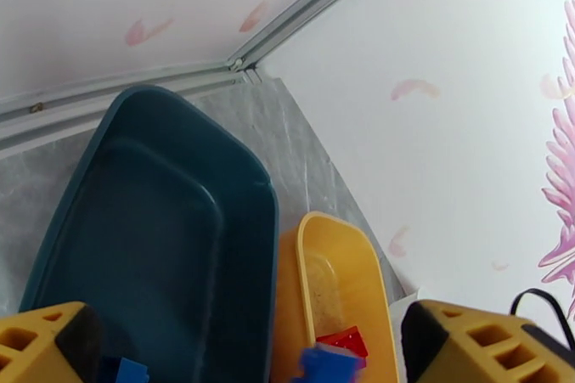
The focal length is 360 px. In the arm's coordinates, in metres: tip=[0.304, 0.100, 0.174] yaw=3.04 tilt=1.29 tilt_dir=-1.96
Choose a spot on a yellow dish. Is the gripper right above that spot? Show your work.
Yellow dish: pixel (331, 283)
Spot straight below the gripper: (75, 344)
Error right in the image ≈ 0.298 m
Error up in the image ≈ 0.119 m
Image right, in the arm's axes = (cos(yaw), sin(yaw)) = (cos(3.04), sin(3.04)) = (-0.995, 0.101)
Image up, in the arm's axes = (-sin(yaw), cos(yaw)) = (-0.101, -0.995)
Move = error right × image right + error up × image up = 0.298 × (-0.995, 0.101) + 0.119 × (-0.101, -0.995) = (-0.309, -0.088) m
Target = tip + move = (0.304, 0.100) + (-0.309, -0.088) = (-0.005, 0.012) m
Length of the move = √((-0.309)² + (-0.088)²) = 0.321 m
Lined up (within 0.02 m)? 0.321 ≥ 0.02, so no
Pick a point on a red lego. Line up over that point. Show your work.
Red lego: pixel (346, 340)
Spot straight below the gripper: (75, 344)
Error right in the image ≈ 0.241 m
Error up in the image ≈ 0.032 m
Image right, in the arm's axes = (cos(yaw), sin(yaw)) = (cos(3.04), sin(3.04)) = (-0.995, 0.101)
Image up, in the arm's axes = (-sin(yaw), cos(yaw)) = (-0.101, -0.995)
Move = error right × image right + error up × image up = 0.241 × (-0.995, 0.101) + 0.032 × (-0.101, -0.995) = (-0.243, -0.007) m
Target = tip + move = (0.304, 0.100) + (-0.243, -0.007) = (0.061, 0.093) m
Length of the move = √((-0.243)² + (-0.007)²) = 0.243 m
Lined up before the move (within 0.02 m)? 0.243 ≥ 0.02, so no
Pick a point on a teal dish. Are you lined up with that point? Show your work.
Teal dish: pixel (153, 224)
Spot straight below the gripper: (75, 344)
Error right in the image ≈ 0.048 m
Error up in the image ≈ 0.111 m
Image right, in the arm's axes = (cos(yaw), sin(yaw)) = (cos(3.04), sin(3.04)) = (-0.995, 0.101)
Image up, in the arm's axes = (-sin(yaw), cos(yaw)) = (-0.101, -0.995)
Move = error right × image right + error up × image up = 0.048 × (-0.995, 0.101) + 0.111 × (-0.101, -0.995) = (-0.059, -0.106) m
Target = tip + move = (0.304, 0.100) + (-0.059, -0.106) = (0.245, -0.006) m
Length of the move = √((-0.059)² + (-0.106)²) = 0.121 m
Lined up (within 0.02 m)? 0.121 ≥ 0.02, so no
